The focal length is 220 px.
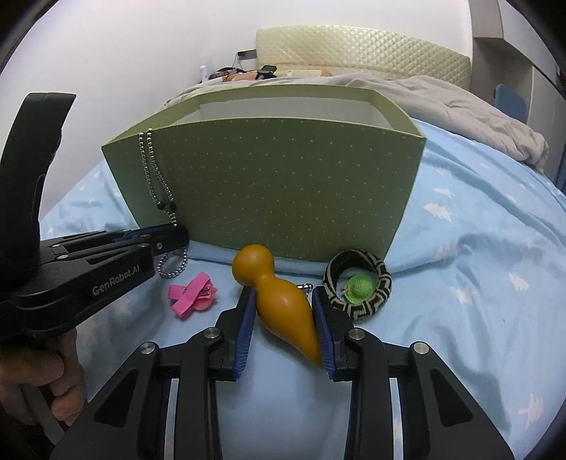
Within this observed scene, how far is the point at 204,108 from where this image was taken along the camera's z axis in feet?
0.847

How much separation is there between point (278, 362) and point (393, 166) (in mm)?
127

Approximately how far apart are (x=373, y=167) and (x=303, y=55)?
5.766 ft

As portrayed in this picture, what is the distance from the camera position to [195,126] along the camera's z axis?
0.113 metres

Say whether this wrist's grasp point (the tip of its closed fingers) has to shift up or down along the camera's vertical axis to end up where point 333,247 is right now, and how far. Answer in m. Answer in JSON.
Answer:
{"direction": "up", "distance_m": 0.029}

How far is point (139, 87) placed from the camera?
0.857m

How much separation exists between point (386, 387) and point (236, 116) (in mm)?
313

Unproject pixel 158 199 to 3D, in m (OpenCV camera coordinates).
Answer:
(-0.101, -0.031, 0.158)

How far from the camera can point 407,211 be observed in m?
0.203

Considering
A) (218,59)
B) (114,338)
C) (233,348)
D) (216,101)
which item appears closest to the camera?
(233,348)

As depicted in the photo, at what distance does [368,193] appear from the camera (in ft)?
0.381

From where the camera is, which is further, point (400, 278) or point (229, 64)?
point (229, 64)

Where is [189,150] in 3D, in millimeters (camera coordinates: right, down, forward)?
(-60, -55, 124)

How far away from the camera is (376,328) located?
0.405 feet

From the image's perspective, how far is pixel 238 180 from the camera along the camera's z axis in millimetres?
132

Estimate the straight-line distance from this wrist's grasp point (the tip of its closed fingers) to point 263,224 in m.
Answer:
0.052

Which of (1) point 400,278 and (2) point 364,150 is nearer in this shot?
(2) point 364,150

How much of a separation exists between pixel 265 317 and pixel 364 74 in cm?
76.6

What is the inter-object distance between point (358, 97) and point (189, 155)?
20.9 centimetres

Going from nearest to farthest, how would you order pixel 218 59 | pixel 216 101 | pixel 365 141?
pixel 365 141, pixel 216 101, pixel 218 59

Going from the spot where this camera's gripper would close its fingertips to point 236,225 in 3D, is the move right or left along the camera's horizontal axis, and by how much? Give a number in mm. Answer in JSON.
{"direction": "left", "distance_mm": 34}

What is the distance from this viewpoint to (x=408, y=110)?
0.479 meters

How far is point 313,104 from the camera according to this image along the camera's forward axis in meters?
0.232

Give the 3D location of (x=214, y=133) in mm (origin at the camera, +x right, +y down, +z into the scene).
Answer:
(-39, -60, 114)

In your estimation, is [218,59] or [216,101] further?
[218,59]

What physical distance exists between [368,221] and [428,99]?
0.676m

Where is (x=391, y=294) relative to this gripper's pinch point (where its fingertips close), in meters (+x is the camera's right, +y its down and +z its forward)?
(0.079, 0.006, 0.010)
